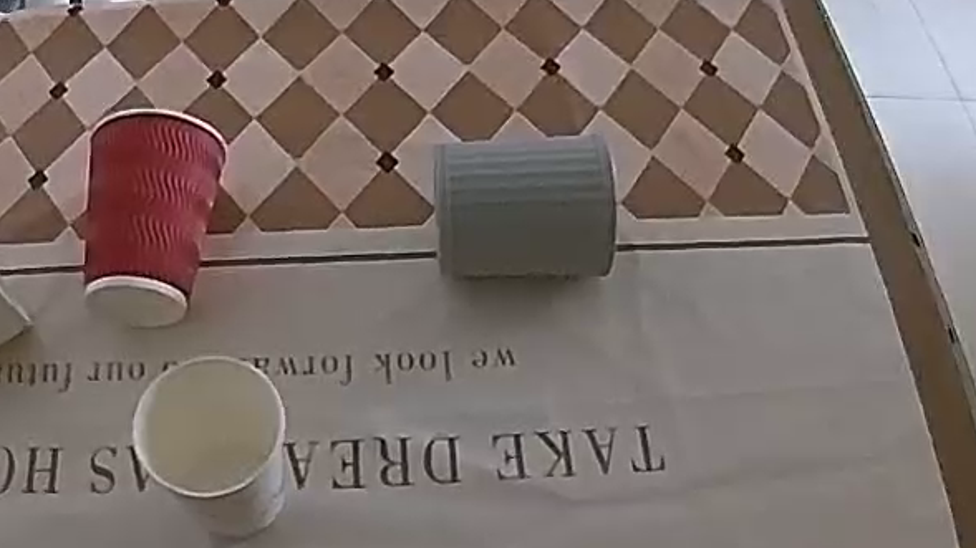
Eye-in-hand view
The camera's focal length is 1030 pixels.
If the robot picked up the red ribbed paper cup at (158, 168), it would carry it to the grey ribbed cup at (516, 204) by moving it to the right in the frame.
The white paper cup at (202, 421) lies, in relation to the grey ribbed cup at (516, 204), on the left side of it in the image.
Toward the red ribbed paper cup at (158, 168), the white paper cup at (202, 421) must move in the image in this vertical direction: up.
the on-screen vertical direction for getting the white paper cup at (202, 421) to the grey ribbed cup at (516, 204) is up
